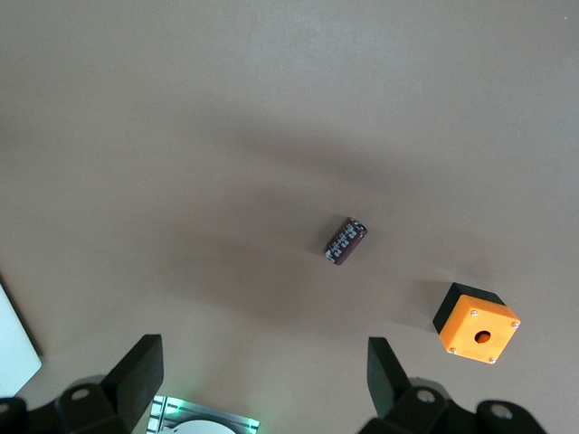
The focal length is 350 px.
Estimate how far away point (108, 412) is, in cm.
10.3
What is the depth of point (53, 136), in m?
0.459
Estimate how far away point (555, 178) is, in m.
0.446
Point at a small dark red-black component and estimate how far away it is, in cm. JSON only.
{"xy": [353, 231], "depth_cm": 46.1}
